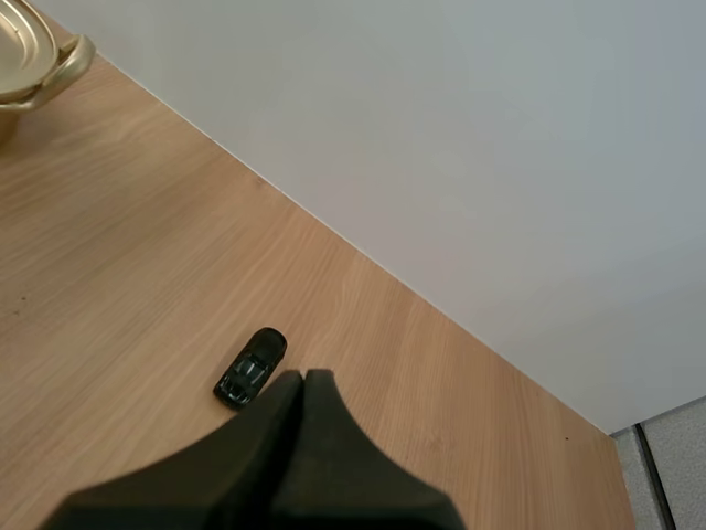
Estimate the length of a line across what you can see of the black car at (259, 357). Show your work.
Real span ~ 6.5 cm
Endpoints: (226, 403), (278, 332)
Apparent span = sqrt((278 - 226)**2 + (403 - 332)**2) = 88 px
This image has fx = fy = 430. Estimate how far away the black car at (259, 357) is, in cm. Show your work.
Depth = focal length * real span / apparent span = 430 * 6.5 / 88 = 31.8 cm
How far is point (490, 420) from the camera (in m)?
0.43
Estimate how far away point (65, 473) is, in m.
0.22
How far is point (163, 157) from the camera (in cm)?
39.9
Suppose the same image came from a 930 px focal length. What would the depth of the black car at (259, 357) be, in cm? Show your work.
Depth = focal length * real span / apparent span = 930 * 6.5 / 88 = 68.7 cm
